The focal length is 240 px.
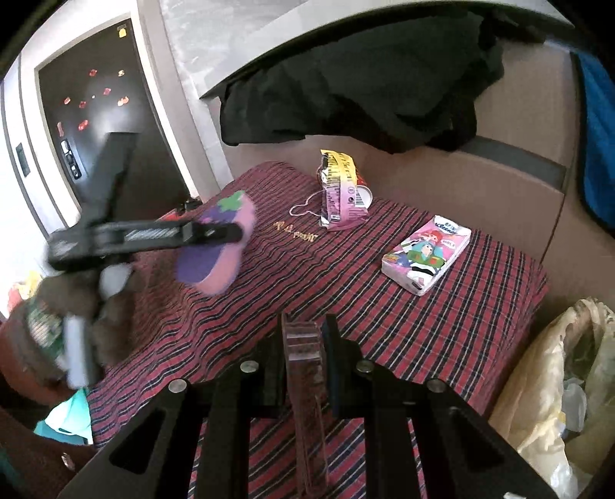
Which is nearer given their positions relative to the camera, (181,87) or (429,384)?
(429,384)

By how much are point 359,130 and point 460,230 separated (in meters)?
0.188

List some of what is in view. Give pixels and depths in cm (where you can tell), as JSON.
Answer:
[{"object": "cartoon-printed tissue pack", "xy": [427, 253], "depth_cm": 21.2}, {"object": "red plaid cloth", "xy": [423, 326], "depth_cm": 18.2}, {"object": "black cloth", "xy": [365, 88], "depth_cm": 21.3}, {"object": "clear plastic strip", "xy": [304, 353]}, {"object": "crumpled snack wrapper", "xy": [338, 192], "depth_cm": 27.7}, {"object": "yellowish trash bag", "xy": [557, 384]}]

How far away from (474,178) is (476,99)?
0.323ft

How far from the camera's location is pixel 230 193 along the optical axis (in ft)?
1.634

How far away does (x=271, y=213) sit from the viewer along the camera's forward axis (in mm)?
399

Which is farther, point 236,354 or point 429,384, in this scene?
point 236,354

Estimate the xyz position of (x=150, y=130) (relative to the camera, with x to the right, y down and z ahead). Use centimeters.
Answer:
(-138.2, -115.3, 153.2)

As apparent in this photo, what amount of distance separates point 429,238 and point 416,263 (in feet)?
0.137

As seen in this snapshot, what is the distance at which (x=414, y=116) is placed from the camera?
19.5cm

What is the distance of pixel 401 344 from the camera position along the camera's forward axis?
176 millimetres

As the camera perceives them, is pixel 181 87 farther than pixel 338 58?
Yes

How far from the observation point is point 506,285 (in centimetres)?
17.9

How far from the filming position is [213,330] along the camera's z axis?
22.7 centimetres

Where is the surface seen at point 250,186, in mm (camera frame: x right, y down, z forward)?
(-119, -159, 485)

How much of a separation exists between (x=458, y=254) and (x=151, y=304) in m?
0.404

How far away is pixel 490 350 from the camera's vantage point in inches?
5.66

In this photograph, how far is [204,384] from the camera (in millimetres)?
69
